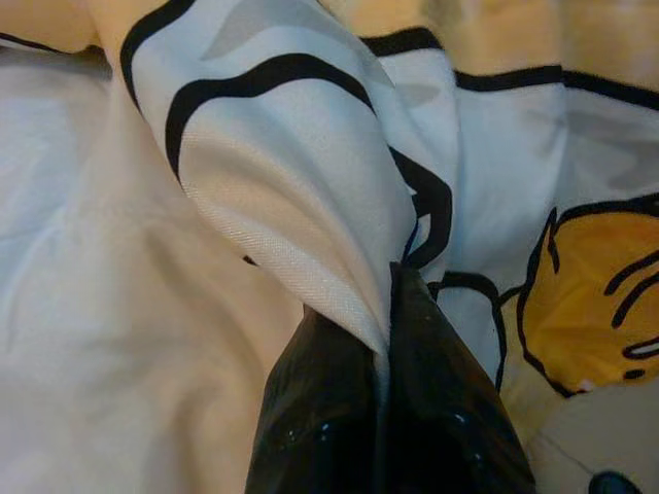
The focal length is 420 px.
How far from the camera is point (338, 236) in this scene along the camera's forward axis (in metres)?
0.069

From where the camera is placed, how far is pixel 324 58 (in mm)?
90

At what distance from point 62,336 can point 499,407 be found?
12.5cm

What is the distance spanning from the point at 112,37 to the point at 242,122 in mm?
60

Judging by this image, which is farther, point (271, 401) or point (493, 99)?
point (493, 99)

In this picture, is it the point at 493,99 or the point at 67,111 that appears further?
the point at 67,111

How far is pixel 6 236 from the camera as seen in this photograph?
0.143 meters

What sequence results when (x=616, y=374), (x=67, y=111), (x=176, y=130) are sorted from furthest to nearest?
1. (x=616, y=374)
2. (x=67, y=111)
3. (x=176, y=130)

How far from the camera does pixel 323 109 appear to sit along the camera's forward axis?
0.081 meters

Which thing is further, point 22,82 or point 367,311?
point 22,82

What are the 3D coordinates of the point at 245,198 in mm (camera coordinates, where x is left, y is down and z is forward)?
(16, -9, 78)

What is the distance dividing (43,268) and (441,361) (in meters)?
0.135

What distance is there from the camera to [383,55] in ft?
0.364

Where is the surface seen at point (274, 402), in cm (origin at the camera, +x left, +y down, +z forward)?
(0.8, 2.3, 6.1)

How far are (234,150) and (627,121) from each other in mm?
141

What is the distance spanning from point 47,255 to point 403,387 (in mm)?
134

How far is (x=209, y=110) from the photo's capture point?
84 mm

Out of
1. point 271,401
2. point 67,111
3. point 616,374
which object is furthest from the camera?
point 616,374

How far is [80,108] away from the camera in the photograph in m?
0.166

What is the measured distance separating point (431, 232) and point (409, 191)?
13mm

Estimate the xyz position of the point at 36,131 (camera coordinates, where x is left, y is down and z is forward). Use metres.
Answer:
(0.119, -0.046, 0.167)

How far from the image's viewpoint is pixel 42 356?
0.125 meters

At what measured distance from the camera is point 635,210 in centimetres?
17.2
